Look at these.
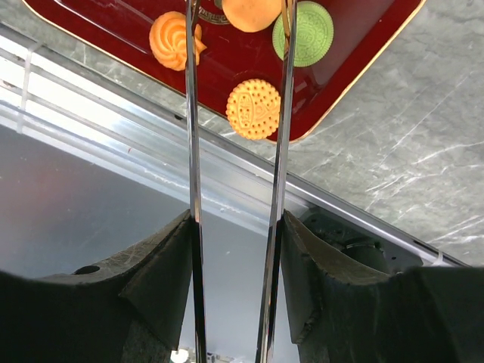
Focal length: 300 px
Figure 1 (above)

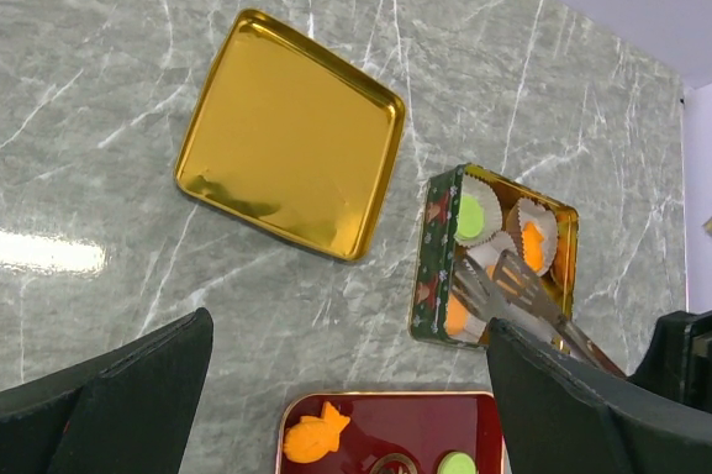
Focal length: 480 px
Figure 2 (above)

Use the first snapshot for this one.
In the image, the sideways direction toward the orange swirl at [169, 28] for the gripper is left.
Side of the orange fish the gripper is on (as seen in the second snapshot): right
